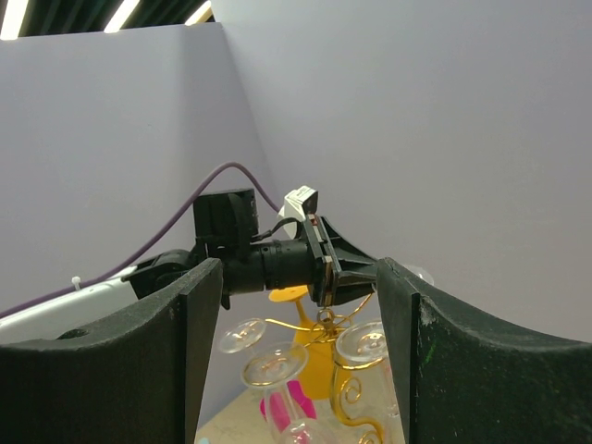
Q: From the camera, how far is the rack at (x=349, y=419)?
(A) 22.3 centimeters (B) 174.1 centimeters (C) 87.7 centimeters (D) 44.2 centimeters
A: D
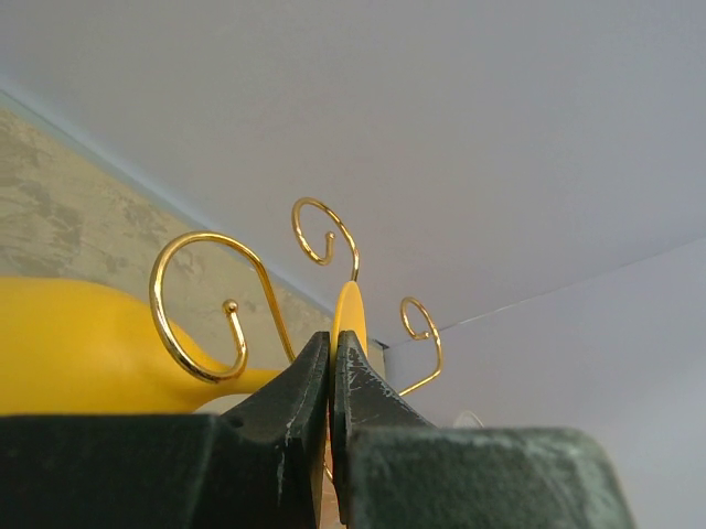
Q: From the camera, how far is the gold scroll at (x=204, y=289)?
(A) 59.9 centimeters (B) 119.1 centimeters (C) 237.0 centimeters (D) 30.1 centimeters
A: A
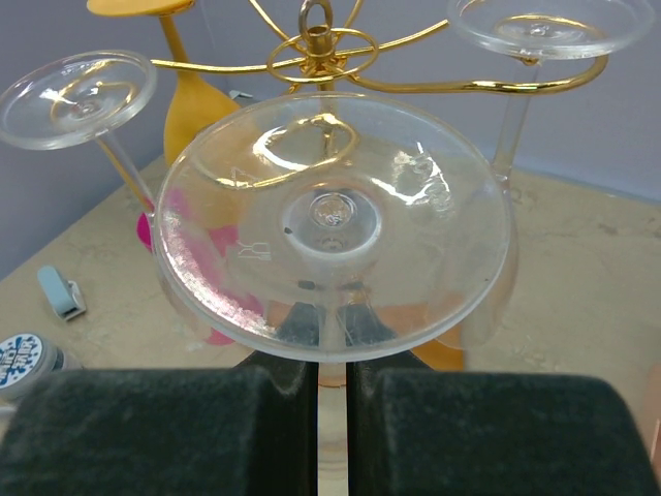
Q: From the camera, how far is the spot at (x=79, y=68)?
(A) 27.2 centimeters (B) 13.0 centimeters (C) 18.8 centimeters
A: C
